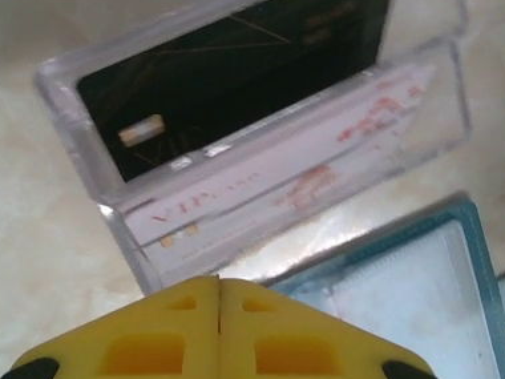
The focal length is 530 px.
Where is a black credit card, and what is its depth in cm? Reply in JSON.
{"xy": [164, 103], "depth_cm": 12.9}
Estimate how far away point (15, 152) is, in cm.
16.5
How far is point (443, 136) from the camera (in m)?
0.202
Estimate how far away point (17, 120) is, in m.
0.164
